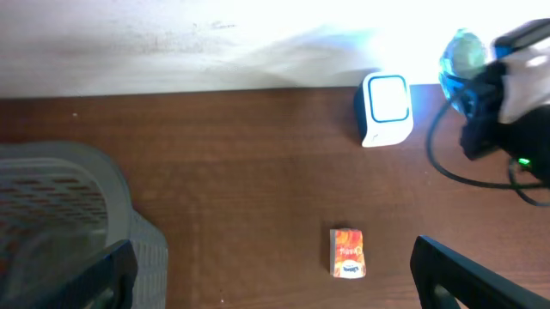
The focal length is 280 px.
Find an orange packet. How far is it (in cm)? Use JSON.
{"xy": [348, 269], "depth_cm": 45.5}
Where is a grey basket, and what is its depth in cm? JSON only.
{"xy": [67, 214], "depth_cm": 39.6}
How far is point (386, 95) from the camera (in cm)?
51.3
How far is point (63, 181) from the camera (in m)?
0.272
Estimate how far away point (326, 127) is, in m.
0.573
